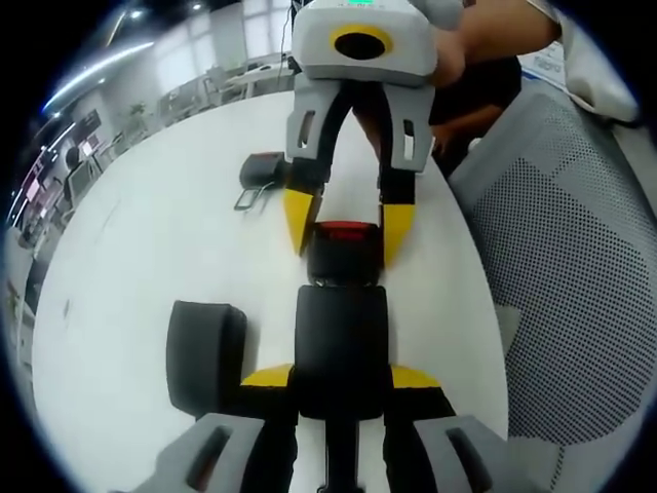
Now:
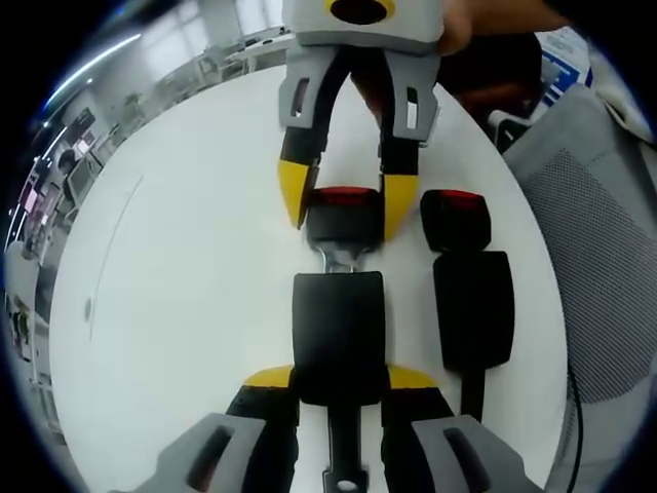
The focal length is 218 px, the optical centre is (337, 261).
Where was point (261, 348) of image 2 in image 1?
[162, 351]
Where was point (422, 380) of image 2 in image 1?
on the gripper
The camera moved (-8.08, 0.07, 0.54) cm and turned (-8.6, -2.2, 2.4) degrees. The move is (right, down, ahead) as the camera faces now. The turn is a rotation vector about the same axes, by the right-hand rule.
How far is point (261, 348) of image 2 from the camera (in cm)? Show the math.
Same point in image 1: (162, 351)
Lens distortion: too large to triangulate
Estimated depth ~ 13.0 cm
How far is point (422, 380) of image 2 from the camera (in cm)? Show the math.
Same point in image 1: it moves with the camera, so can't triangulate
Estimated depth ~ 8.5 cm
